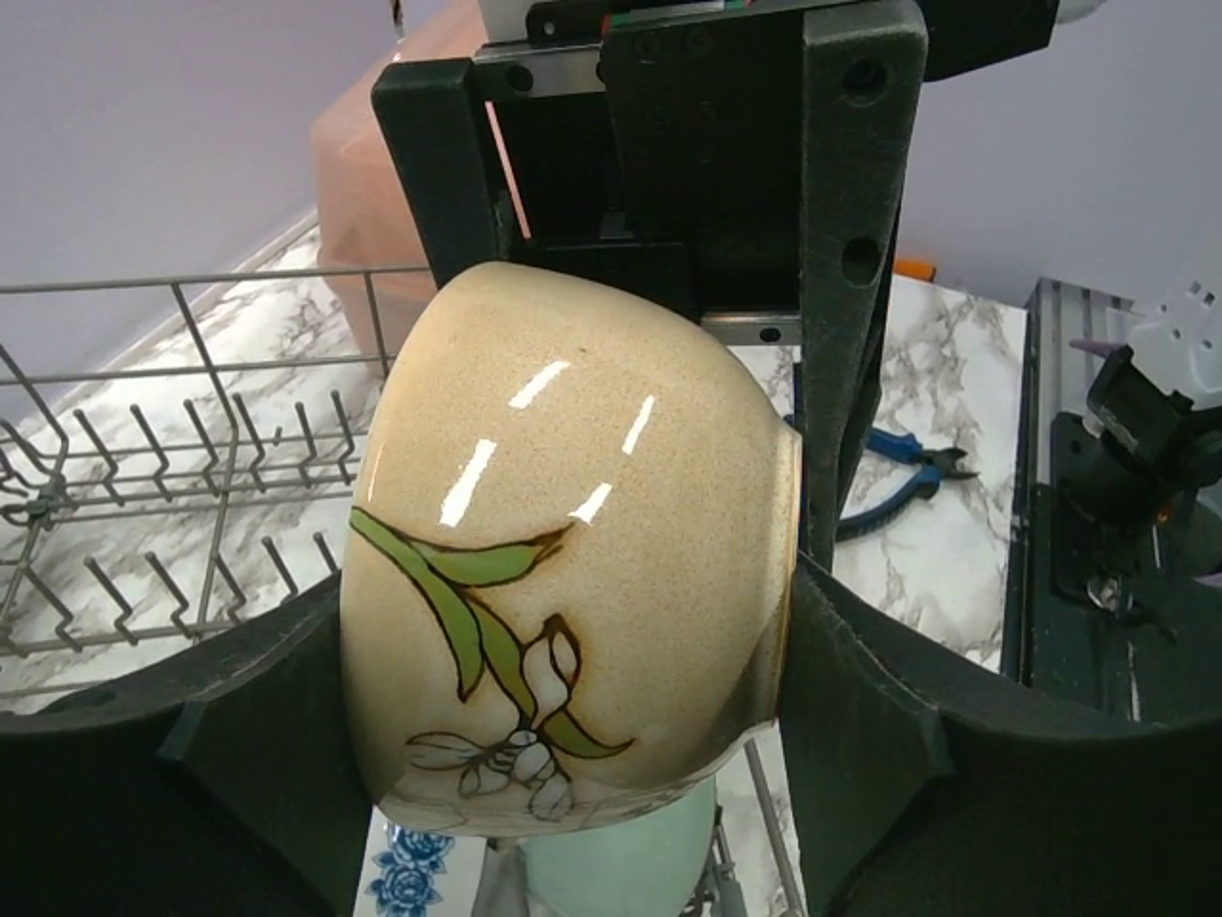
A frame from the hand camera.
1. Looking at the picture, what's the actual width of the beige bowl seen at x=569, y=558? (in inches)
2.7 inches
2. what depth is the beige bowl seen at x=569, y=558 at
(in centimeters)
10.8 centimeters
